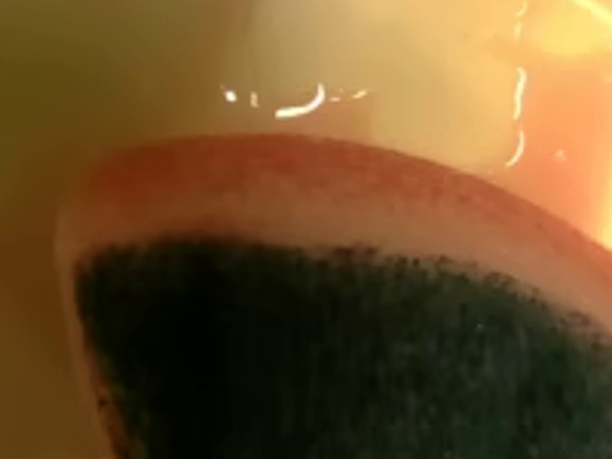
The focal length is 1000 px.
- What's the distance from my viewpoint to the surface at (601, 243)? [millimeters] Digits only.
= 108
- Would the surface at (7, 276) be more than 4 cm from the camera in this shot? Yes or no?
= Yes
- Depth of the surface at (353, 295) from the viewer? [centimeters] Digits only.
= 7.2
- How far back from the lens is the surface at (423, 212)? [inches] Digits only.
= 3.1
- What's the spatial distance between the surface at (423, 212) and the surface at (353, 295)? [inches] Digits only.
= 0.5
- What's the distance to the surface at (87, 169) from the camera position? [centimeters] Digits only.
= 9.7
